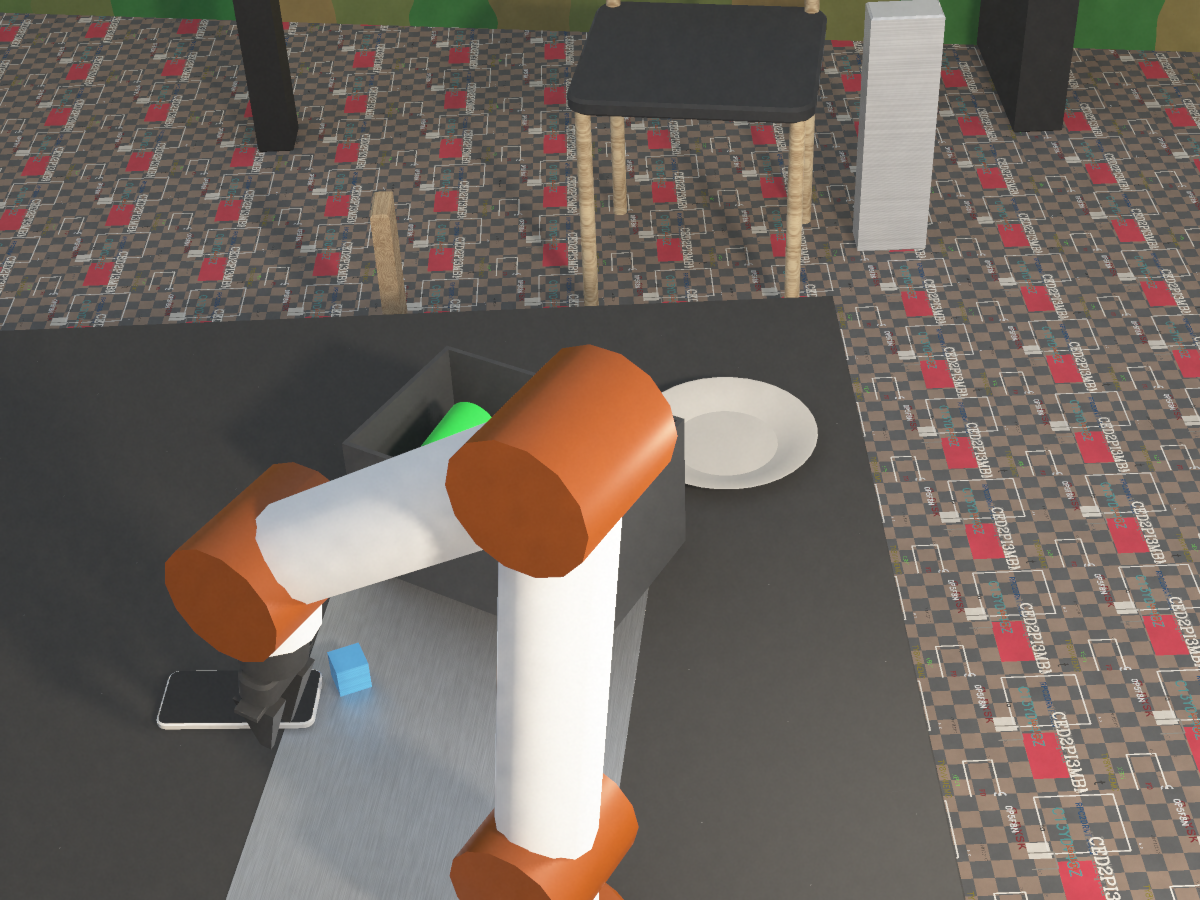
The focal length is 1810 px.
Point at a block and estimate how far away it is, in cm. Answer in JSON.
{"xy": [349, 669], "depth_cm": 182.9}
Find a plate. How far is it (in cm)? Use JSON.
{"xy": [741, 431], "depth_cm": 216.2}
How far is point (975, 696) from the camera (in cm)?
265.0
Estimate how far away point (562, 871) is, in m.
1.435
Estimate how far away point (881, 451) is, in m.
3.109
